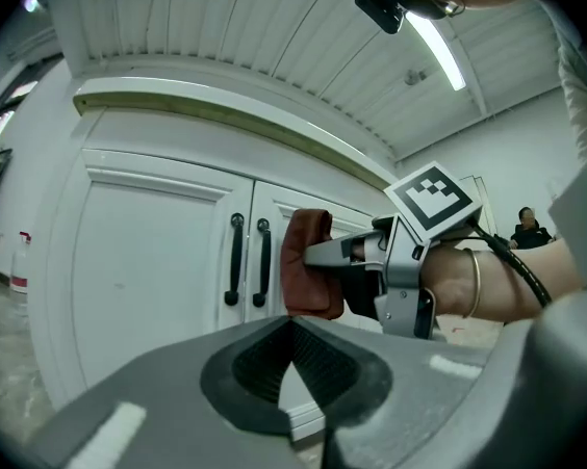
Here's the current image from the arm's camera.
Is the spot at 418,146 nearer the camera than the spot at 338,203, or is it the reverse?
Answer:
The spot at 338,203
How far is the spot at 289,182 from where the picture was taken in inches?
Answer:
10.5 in
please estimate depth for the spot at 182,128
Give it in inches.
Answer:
7.4 in
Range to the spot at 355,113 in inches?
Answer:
79.7 in
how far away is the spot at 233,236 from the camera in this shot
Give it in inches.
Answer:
7.4 in
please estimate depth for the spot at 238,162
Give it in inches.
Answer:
9.0 in
